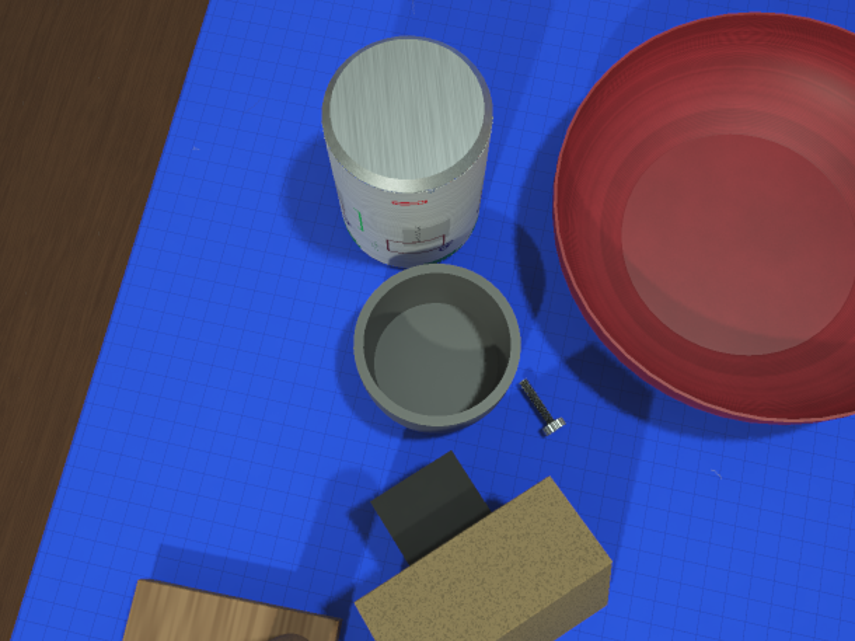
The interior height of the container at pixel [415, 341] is 42mm.
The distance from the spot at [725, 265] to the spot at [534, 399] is 122mm.
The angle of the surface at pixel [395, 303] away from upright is 5°.
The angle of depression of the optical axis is 75°.
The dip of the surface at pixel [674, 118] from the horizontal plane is 27°.
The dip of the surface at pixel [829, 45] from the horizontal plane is 80°.
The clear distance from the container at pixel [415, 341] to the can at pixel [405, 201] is 12mm.
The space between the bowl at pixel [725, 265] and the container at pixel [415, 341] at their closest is 29mm.
